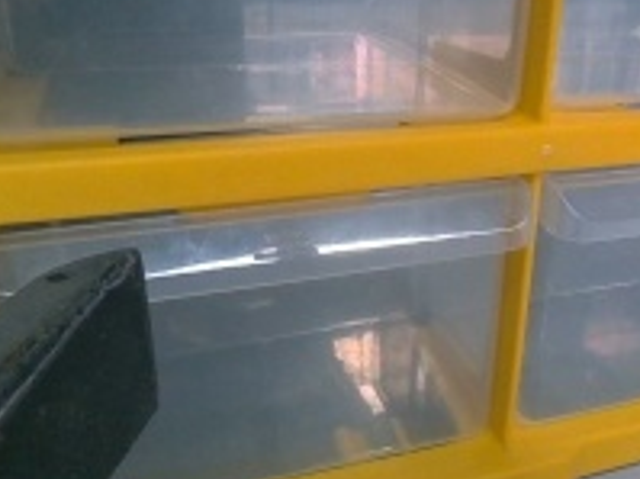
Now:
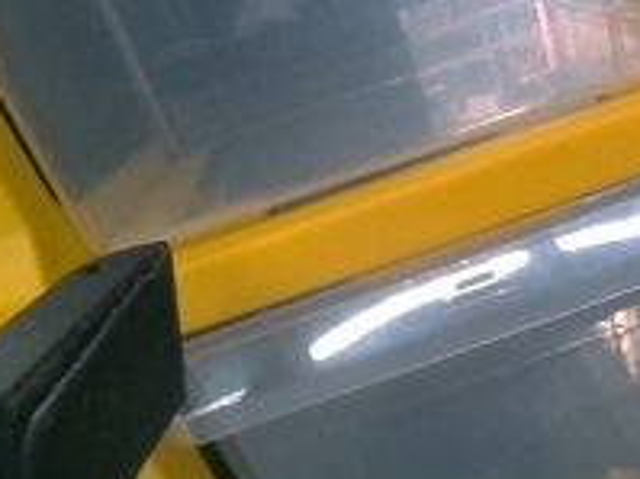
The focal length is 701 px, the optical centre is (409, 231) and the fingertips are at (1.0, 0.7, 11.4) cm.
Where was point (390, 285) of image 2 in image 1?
[212, 222]
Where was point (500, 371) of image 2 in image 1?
[264, 339]
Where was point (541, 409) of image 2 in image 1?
[290, 375]
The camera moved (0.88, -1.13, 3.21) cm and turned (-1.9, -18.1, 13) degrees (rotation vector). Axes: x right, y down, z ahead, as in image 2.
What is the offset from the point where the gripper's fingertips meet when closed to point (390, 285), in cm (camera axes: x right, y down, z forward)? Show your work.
In image 1: (212, 222)
Lens distortion: small
Without the rotation = (212, 222) rotated by (1.9, 18.1, -13) degrees = (437, 218)
Parallax in y = 218 − 285 = -67 px
Pixels from centre = 218 − 231 = -13 px
Depth = (focal length × move down − pixels from centre × move ahead) / parallax = (701 × (-1.13) − (-13) × 3.21) / (-67) = (-792.13 − (-41.73)) / (-67) = -750.4 / (-67) = 11.2 cm
Right of the camera = (x − centre x) × depth / focal length = (390 − 409) × 11.2 / 701 = -0.3 cm
Down from the camera = (y − centre y) × depth / focal length = (285 − 231) × 11.2 / 701 = 0.9 cm
Offset = (right, down, depth) − fingertips = (-0.3, 0.9, 11.2) − (1.0, 0.7, 11.4) = (-1.3, 0.2, -0.2) cm
Would the fingertips close on that exact spot? yes
